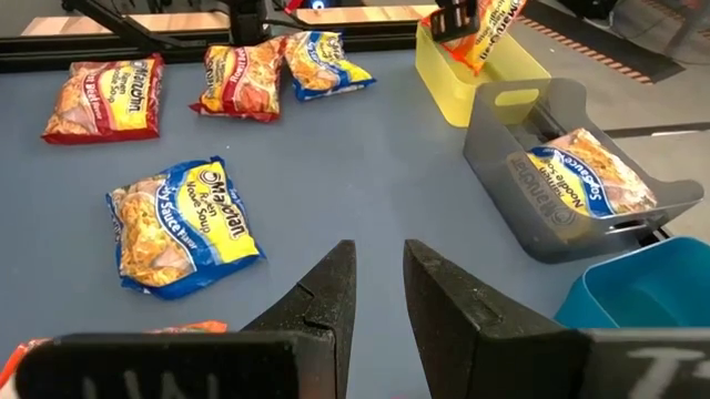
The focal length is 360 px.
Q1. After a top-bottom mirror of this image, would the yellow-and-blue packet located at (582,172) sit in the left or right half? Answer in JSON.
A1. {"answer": "right"}

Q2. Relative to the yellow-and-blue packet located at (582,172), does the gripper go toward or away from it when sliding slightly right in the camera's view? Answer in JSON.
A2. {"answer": "toward"}

